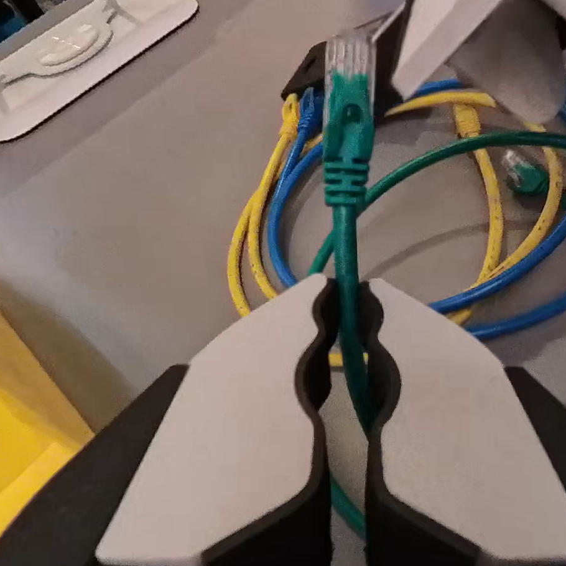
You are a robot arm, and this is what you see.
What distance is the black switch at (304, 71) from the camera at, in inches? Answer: 13.1 inches
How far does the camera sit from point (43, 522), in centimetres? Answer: 7.0 centimetres
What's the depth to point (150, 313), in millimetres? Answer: 287 millimetres
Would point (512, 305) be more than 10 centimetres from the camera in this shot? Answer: yes
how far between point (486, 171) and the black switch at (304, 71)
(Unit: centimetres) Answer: 14.8 centimetres
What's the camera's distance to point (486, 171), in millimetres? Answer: 241 millimetres
